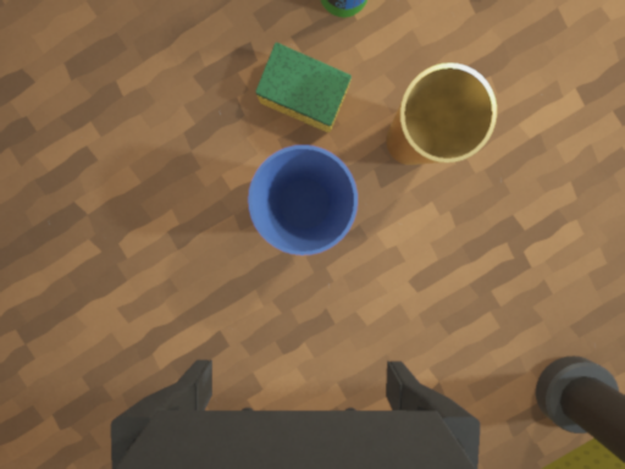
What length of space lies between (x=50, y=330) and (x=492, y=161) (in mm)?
570

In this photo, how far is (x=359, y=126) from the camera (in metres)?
0.36

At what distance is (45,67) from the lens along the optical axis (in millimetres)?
354

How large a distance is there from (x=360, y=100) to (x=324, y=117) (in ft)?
0.20

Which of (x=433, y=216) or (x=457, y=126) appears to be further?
(x=433, y=216)

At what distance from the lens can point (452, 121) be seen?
12.67 inches

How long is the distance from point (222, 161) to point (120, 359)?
10.76 inches

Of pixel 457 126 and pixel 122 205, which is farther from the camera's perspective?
pixel 122 205

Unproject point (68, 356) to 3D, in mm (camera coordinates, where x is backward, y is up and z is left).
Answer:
(-379, -149, 299)

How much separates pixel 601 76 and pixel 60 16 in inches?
24.65

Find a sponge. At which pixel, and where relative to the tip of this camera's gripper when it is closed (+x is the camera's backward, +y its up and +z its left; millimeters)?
(303, 87), offset (-173, 228, 3)

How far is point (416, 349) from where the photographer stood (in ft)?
1.26

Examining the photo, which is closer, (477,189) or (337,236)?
(337,236)

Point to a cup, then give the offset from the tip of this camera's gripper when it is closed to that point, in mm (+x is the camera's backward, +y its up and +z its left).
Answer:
(303, 199), offset (-209, 113, 4)

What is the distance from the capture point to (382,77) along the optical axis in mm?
359

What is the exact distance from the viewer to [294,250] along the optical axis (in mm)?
261

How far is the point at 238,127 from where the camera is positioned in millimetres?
361

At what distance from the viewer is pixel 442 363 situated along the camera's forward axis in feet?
1.26

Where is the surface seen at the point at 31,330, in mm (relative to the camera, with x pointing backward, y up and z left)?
(-376, -117, 342)
